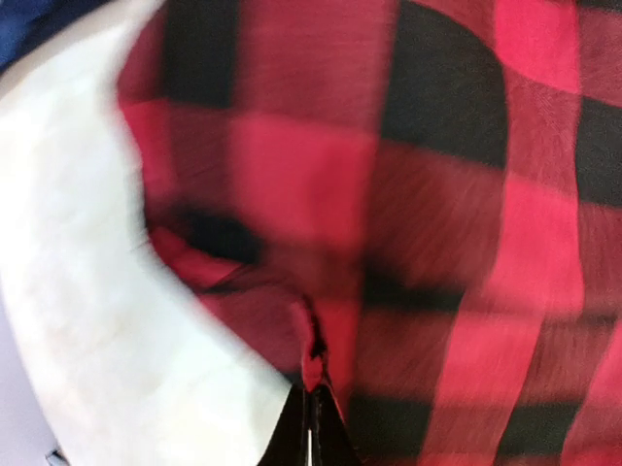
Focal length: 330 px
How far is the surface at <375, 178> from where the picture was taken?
12.0 cm.

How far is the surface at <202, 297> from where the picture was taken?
14.5 cm.

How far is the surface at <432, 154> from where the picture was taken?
11.4 cm.

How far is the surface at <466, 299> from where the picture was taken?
11.8 cm.

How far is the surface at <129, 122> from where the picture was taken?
14.2 cm.

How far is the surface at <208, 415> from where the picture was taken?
16.2 cm.

